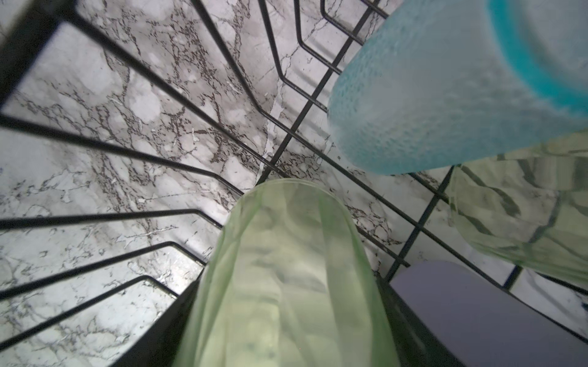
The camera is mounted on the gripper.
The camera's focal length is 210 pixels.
Estimate the straight-line distance from the gripper tips to the light blue cup at (464, 83). -> I'd put it at 10 cm.
